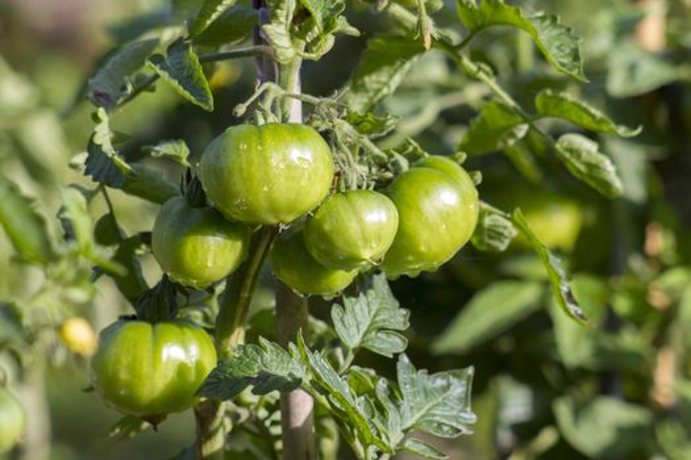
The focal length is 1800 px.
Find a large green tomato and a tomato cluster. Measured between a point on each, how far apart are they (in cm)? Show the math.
Large green tomato: pixel (266, 172), depth ≈ 90.6 cm
Tomato cluster: pixel (298, 253), depth ≈ 95.3 cm
Gap in the image plane ≈ 4.3 cm
Depth gap = 95.3 - 90.6 = 4.7 cm
Total distance = √(gap in the image plane² + depth gap²) = √(4.3² + 4.7²) = 6.4 cm
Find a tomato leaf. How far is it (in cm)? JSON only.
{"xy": [552, 270], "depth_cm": 99.7}
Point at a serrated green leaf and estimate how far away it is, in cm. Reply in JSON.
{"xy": [340, 394], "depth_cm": 90.3}
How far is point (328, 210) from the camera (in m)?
0.932
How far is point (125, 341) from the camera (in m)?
0.968
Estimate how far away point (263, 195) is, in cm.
90.5
